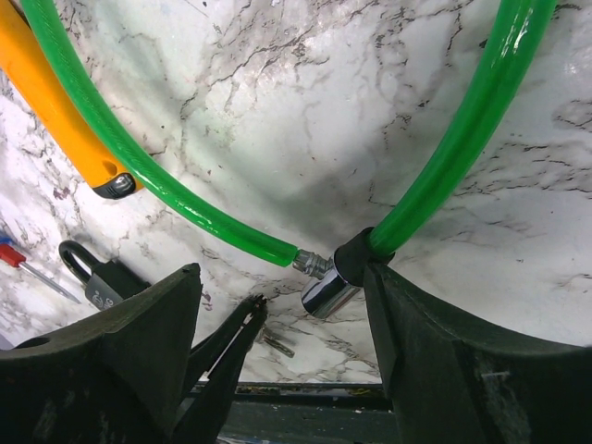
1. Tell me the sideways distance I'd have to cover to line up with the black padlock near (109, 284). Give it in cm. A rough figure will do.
left 13 cm
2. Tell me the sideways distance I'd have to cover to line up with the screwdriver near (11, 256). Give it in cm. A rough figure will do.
left 27 cm
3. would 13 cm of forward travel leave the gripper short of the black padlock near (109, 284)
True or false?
false
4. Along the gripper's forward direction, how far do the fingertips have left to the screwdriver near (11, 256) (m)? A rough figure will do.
0.12 m
